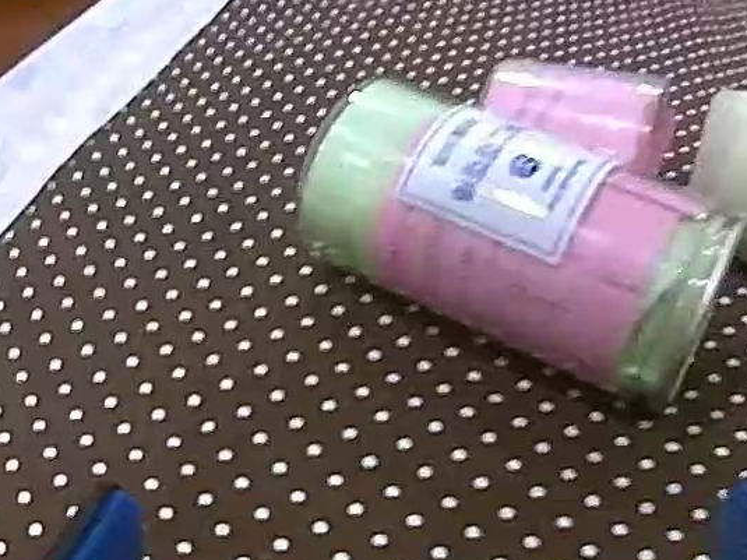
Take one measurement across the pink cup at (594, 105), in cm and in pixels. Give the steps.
Actual span ~ 7.2 cm
Opposite edges: (499, 65), (670, 137)
Span in pixels = sqrt((670 - 499)**2 + (137 - 65)**2) = 186 px
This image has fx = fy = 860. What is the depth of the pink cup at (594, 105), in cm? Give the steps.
Depth = focal length * actual span / span in pixels = 860 * 7.2 / 186 = 33.3 cm
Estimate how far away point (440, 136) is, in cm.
26.3
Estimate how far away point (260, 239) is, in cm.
31.7
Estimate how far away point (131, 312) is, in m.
0.278
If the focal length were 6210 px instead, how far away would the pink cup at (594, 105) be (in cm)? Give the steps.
Depth = focal length * actual span / span in pixels = 6210 * 7.2 / 186 = 240.4 cm
